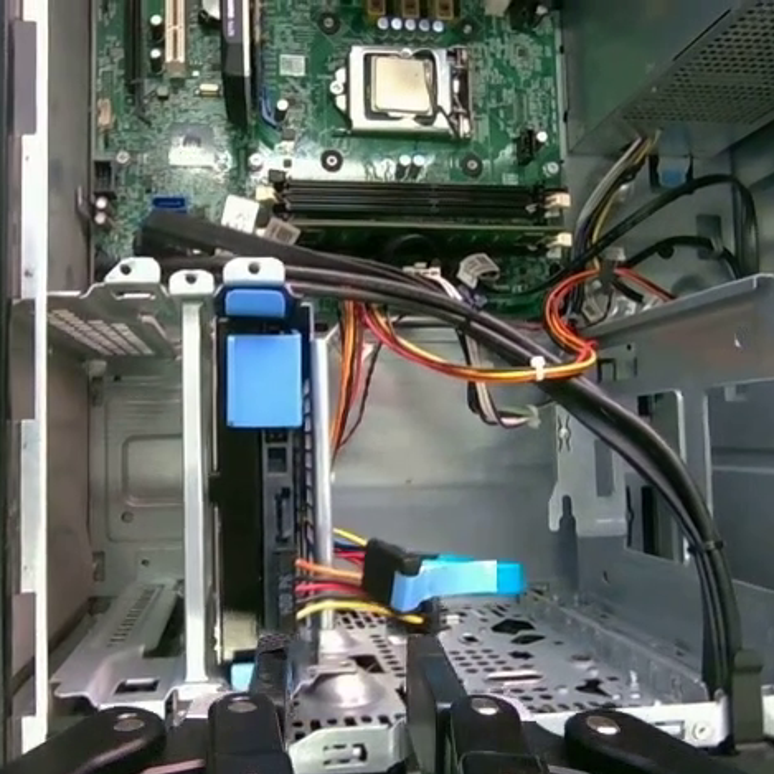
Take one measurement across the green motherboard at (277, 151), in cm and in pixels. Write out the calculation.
Physical size ≈ 24.3 cm
Edge pixels: (95, 148), (560, 157)
Apparent size = √((560 − 95)² + (157 − 148)²) = 465 px
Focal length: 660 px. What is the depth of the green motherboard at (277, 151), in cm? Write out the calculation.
Distance from the camera = focal length × physical size ÷ apparent size = 660 × 24.3 ÷ 465 = 34.5 cm
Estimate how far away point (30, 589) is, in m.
0.166
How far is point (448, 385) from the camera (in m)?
0.354
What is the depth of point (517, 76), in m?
0.349
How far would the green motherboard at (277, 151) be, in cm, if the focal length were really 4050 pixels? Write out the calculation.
Distance from the camera = focal length × physical size ÷ apparent size = 4050 × 24.3 ÷ 465 = 211.6 cm
